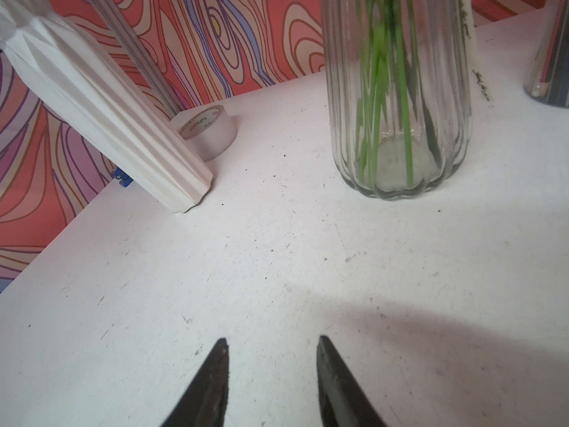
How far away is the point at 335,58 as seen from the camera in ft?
0.527

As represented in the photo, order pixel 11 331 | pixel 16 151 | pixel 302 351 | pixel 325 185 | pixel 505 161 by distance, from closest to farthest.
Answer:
pixel 302 351, pixel 505 161, pixel 325 185, pixel 11 331, pixel 16 151

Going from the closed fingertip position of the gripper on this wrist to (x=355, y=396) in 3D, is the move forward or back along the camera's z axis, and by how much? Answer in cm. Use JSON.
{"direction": "back", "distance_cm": 3.0}

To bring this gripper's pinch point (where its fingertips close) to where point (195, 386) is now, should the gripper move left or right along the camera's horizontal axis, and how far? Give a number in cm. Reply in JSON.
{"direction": "left", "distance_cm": 2.2}

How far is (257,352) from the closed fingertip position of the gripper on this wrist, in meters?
0.089

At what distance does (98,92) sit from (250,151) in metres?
0.196

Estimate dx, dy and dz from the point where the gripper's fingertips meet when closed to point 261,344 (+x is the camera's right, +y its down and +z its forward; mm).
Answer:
(-14, 39, 79)

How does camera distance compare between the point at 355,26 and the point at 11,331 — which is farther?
the point at 11,331

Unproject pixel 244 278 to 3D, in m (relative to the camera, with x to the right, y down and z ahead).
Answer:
(-0.038, 0.056, 0.219)

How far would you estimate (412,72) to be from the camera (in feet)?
0.498

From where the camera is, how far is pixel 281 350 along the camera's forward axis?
0.546 ft

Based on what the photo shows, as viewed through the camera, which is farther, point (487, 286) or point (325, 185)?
point (325, 185)

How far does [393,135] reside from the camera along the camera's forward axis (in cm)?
17.1

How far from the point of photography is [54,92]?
0.186m

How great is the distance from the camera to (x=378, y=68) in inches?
5.87

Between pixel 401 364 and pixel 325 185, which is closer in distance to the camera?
pixel 401 364

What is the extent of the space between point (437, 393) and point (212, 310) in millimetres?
166

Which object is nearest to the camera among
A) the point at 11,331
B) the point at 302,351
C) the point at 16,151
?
the point at 302,351

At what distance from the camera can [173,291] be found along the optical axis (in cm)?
24.4

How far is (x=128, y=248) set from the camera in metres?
0.334

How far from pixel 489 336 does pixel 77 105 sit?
12.94 inches

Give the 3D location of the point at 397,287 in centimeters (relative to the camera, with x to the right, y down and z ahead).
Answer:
(7.5, 4.6, 16.3)

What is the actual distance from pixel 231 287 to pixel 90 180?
57.4 cm

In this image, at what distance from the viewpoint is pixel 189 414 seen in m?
0.060

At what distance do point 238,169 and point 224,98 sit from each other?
39.1cm

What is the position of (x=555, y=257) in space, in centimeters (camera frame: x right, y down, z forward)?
(15.2, 2.3, 14.1)

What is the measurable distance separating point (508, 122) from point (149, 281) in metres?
0.380
